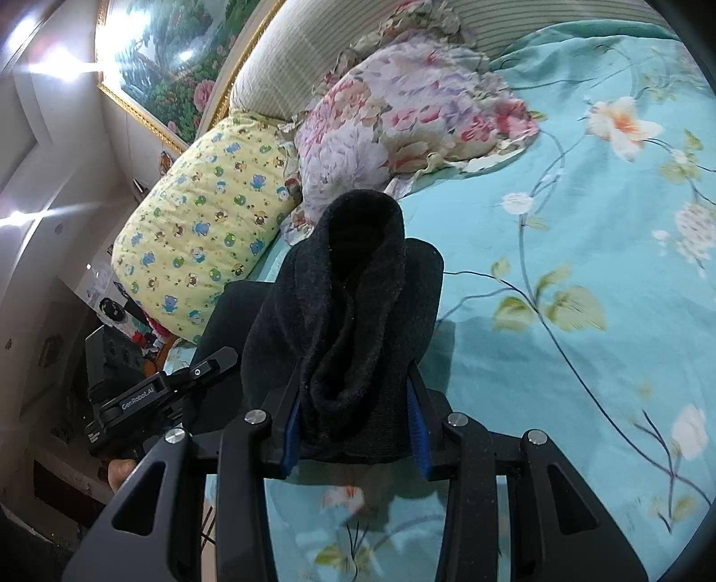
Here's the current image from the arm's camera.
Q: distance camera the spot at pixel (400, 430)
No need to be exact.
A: 10 cm
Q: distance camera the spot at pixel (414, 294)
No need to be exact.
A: 13 cm
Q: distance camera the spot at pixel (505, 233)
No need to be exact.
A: 21 cm
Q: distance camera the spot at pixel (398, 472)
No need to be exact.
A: 17 cm
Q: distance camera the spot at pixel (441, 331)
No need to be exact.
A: 21 cm
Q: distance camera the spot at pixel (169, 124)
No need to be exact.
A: 98 cm
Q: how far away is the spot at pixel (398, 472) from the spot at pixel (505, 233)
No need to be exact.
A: 21 cm
